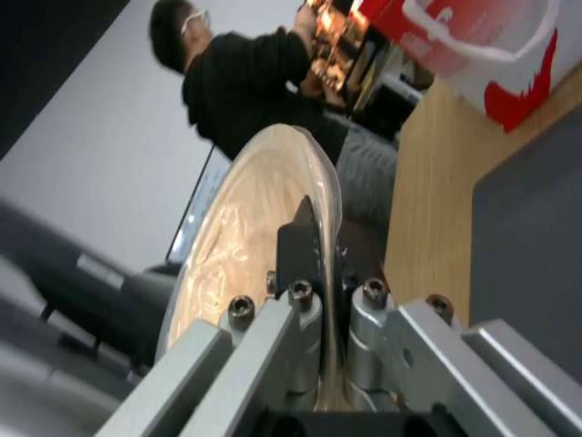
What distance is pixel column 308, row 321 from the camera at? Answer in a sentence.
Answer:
Along the camera's viewing axis, pixel column 308, row 321 is 9.4 cm out.
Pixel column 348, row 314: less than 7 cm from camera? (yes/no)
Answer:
no
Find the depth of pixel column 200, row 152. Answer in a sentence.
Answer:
The estimated depth of pixel column 200, row 152 from the camera is 281.1 cm.
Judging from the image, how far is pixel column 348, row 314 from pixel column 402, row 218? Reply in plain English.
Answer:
Straight-line distance, pixel column 348, row 314 to pixel column 402, row 218: 67.9 cm.
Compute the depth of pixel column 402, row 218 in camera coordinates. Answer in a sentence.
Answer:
From the viewpoint of this photo, pixel column 402, row 218 is 73.3 cm away.
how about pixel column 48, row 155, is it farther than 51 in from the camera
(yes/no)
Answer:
yes
